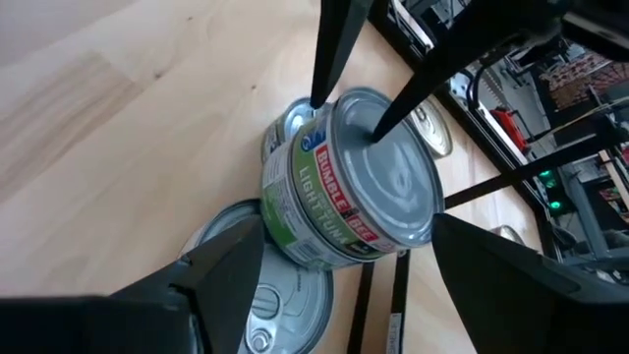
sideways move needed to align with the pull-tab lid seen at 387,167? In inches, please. right by 1.0in
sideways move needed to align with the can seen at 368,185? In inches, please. right by 0.5in
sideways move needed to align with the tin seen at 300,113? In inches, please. left by 0.9in
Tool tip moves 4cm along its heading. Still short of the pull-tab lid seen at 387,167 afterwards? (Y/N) Y
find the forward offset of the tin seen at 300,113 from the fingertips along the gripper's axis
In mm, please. about 141mm
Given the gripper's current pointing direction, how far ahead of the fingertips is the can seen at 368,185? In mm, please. about 35mm
